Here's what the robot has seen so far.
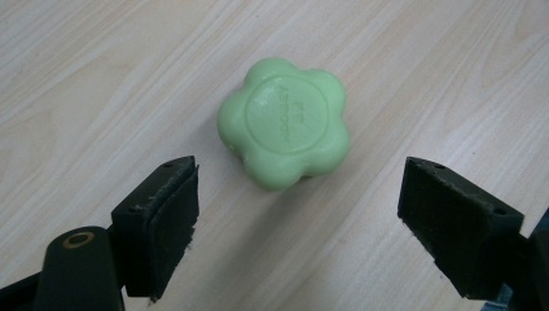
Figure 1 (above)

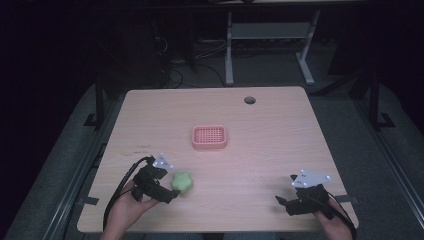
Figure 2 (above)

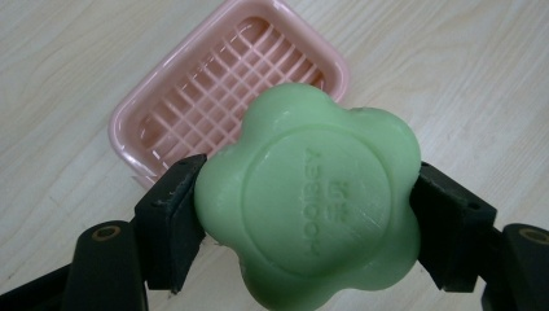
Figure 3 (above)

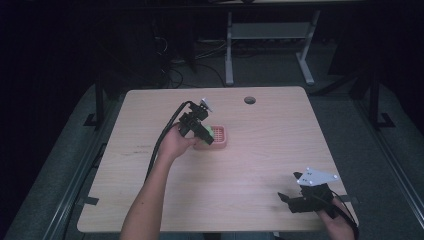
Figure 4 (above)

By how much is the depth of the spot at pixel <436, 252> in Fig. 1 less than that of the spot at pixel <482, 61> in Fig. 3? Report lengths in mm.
119 millimeters

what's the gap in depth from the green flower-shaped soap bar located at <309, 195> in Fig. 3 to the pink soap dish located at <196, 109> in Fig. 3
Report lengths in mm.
About 91 millimeters

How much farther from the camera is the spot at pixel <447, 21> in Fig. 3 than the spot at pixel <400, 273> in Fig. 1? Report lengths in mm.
50 millimeters

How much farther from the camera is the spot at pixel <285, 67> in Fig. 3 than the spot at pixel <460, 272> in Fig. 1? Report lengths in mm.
102 millimeters

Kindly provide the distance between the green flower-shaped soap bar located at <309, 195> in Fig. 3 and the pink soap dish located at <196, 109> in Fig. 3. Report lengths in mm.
About 113 millimeters

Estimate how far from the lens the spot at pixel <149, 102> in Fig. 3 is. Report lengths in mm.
About 151 millimeters

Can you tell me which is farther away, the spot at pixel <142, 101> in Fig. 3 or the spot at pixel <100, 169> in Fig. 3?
The spot at pixel <100, 169> in Fig. 3

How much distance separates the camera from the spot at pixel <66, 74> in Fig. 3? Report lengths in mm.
About 174 millimeters

